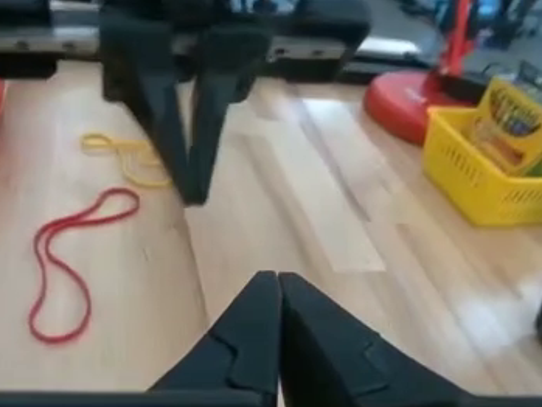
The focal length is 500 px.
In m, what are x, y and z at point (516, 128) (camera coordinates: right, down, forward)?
(0.197, -0.061, 0.420)

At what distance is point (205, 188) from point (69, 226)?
14.6 centimetres

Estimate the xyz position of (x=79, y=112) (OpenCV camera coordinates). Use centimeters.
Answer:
(-16.9, -8.0, 43.2)

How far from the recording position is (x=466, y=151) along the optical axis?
417 mm

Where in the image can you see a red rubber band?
[72,280]

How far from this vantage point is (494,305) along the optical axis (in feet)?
1.168

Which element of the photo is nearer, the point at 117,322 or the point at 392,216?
the point at 117,322

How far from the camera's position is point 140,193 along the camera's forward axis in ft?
1.191

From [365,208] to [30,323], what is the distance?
264mm

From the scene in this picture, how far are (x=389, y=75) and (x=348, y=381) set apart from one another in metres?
0.577

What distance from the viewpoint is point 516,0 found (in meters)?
3.678

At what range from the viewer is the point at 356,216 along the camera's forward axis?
1.322 ft

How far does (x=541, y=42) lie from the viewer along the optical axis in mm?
3893

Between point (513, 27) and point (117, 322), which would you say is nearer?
point (117, 322)

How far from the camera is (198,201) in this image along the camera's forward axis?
0.216 metres

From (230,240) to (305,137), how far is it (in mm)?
180

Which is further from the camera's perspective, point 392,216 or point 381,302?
point 392,216

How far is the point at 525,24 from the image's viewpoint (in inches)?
151.96
